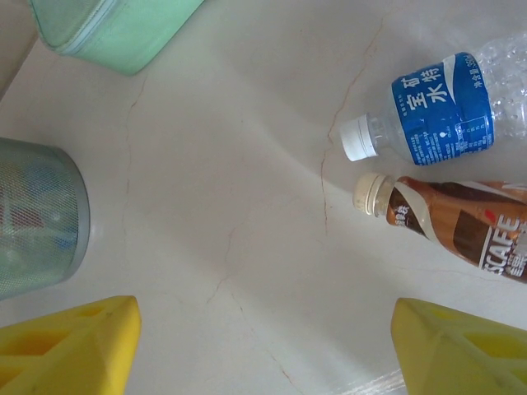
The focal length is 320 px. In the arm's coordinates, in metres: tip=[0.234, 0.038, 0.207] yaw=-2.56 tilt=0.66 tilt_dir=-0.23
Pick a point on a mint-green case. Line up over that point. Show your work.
Mint-green case: pixel (119, 34)
Spot straight below the gripper: (377, 238)
Offset right in the picture ≈ -0.243 m
Offset up in the picture ≈ 0.199 m
Picture right, in the arm's axes = (cos(yaw), sin(yaw)) = (cos(-2.56), sin(-2.56)) = (-0.836, -0.549)
Picture up, in the arm's axes = (-sin(yaw), cos(yaw)) = (0.549, -0.836)
Move = offset right × picture right + offset up × picture up = -0.243 × (-0.836, -0.549) + 0.199 × (0.549, -0.836) = (0.312, -0.033) m
Goal = tip + move = (0.234, 0.038) + (0.312, -0.033) = (0.546, 0.005) m
Distance to move = √(0.312² + (-0.033)²) = 0.314 m
Lined up already (within 0.02 m)? 0.314 ≥ 0.02, so no
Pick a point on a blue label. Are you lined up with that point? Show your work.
Blue label: pixel (441, 99)
Spot straight below the gripper: (377, 238)
Offset right in the picture ≈ 0.046 m
Offset up in the picture ≈ 0.090 m
Picture right, in the arm's axes = (cos(yaw), sin(yaw)) = (cos(-2.56), sin(-2.56)) = (-0.836, -0.549)
Picture up, in the arm's axes = (-sin(yaw), cos(yaw)) = (0.549, -0.836)
Move = offset right × picture right + offset up × picture up = 0.046 × (-0.836, -0.549) + 0.090 × (0.549, -0.836) = (0.011, -0.100) m
Goal = tip + move = (0.234, 0.038) + (0.011, -0.100) = (0.245, -0.062) m
Distance to move = √(0.011² + (-0.100)²) = 0.101 m
Lined up (within 0.02 m)? 0.101 ≥ 0.02, so no
